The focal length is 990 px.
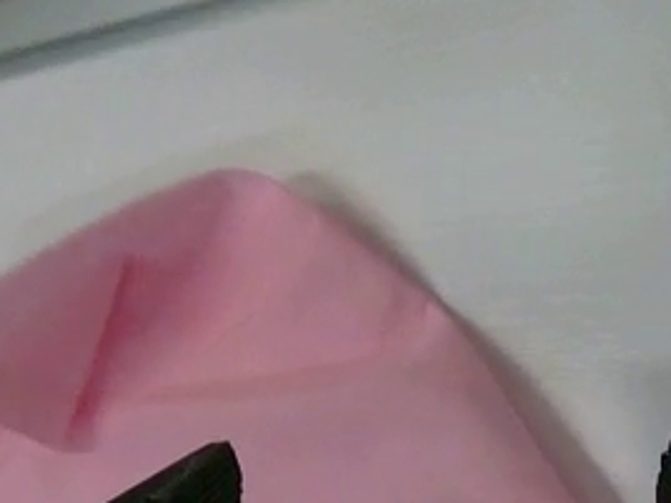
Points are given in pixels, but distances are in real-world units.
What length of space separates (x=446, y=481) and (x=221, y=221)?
0.110m

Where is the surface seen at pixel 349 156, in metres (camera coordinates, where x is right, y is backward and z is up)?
(0.005, -0.299, 0.028)

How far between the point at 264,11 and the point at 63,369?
133mm

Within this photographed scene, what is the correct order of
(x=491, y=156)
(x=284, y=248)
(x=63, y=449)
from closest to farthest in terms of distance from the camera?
(x=491, y=156)
(x=284, y=248)
(x=63, y=449)

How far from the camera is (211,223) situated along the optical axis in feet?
1.049

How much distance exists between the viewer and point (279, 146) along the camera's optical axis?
0.313 m

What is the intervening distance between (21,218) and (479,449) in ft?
0.623

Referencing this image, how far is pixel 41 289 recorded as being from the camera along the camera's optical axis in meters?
0.349

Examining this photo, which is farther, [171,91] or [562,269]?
[171,91]

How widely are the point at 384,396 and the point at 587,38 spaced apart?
0.114m

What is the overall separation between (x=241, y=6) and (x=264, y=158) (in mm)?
52

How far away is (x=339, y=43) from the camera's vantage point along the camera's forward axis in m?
0.308

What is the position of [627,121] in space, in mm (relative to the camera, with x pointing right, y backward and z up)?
(77, -257, 35)

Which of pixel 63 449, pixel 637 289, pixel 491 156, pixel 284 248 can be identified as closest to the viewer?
pixel 637 289

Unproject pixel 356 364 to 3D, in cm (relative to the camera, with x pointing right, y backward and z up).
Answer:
(0.7, -28.7, -3.3)

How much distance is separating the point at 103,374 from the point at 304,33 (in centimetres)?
12.7

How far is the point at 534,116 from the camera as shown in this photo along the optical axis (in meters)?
0.271

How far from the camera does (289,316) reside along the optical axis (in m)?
0.301

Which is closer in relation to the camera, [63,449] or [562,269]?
[562,269]

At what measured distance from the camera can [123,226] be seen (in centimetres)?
33.7

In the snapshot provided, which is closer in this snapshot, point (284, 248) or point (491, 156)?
point (491, 156)

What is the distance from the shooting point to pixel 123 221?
0.338 m

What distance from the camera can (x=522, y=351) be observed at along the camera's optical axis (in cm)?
26.1
